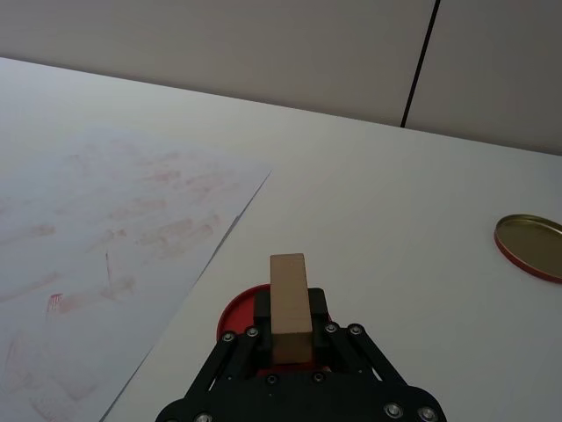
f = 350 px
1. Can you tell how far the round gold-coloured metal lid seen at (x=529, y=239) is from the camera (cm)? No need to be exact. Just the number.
27
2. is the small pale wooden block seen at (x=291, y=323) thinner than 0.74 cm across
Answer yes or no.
No.
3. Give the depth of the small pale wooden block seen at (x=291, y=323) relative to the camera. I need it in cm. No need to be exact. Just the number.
15
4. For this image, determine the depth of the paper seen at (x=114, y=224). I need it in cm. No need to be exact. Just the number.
27
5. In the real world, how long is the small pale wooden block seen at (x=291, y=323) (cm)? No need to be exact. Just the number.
5
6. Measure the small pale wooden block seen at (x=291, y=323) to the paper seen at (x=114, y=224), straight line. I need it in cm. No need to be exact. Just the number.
18
